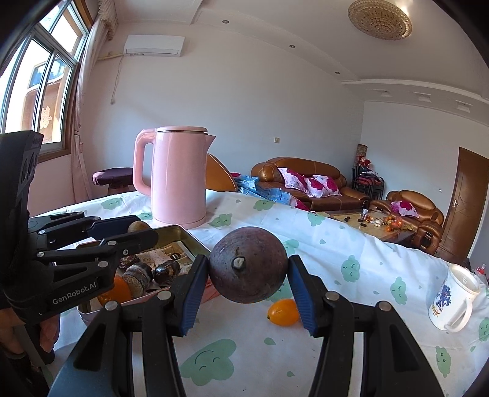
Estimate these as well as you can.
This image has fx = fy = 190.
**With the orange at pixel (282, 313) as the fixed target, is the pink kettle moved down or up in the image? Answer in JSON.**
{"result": "down"}

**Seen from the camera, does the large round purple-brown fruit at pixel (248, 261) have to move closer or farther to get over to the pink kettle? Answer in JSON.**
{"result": "farther"}

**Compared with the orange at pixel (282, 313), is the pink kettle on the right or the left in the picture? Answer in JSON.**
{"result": "left"}

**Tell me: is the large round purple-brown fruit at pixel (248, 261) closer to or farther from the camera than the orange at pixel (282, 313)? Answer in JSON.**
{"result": "closer"}

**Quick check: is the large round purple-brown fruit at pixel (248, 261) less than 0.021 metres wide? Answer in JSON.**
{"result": false}

